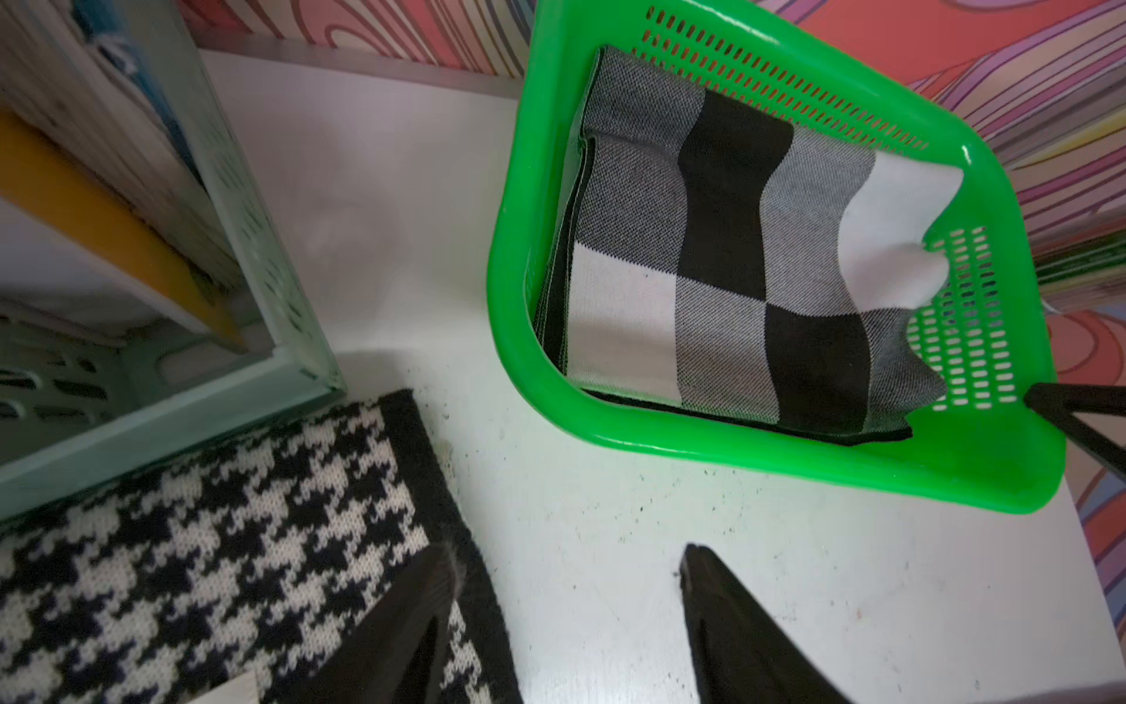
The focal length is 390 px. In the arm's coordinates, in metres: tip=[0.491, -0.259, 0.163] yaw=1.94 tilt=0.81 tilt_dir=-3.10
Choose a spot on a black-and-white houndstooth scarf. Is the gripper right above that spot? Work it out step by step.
Black-and-white houndstooth scarf: at (740, 277)
Where the gripper would land: (485, 511)
Offset right in the picture: about 0.173 m
Offset up in the picture: about 0.147 m
Picture right, in the arm's axes = (cos(yaw), sin(yaw)) = (cos(1.94), sin(1.94)) = (-0.361, 0.933)
Picture up, in the arm's axes = (-sin(yaw), cos(yaw)) = (-0.933, -0.361)
Move = offset right * picture right + offset up * picture up = 0.173 * (-0.361, 0.933) + 0.147 * (-0.933, -0.361) = (-0.200, 0.108) m
Target = tip + move = (0.491, -0.259) + (-0.200, 0.108) = (0.291, -0.151) m
Length of the move = sqrt((-0.200)^2 + 0.108^2) = 0.227 m
Lined up (within 0.02 m)? 0.227 >= 0.02, so no
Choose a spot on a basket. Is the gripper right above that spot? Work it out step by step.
Basket: at (983, 453)
Where the gripper would land: (485, 511)
Offset right in the picture: about 0.334 m
Offset up in the picture: about 0.029 m
Picture right, in the arm's axes = (cos(yaw), sin(yaw)) = (cos(1.94), sin(1.94)) = (-0.361, 0.933)
Picture up, in the arm's axes = (-sin(yaw), cos(yaw)) = (-0.933, -0.361)
Move = offset right * picture right + offset up * picture up = 0.334 * (-0.361, 0.933) + 0.029 * (-0.933, -0.361) = (-0.148, 0.301) m
Target = tip + move = (0.491, -0.259) + (-0.148, 0.301) = (0.343, 0.042) m
Length of the move = sqrt((-0.148)^2 + 0.301^2) = 0.335 m
Lined up (within 0.02 m)? 0.335 >= 0.02, so no
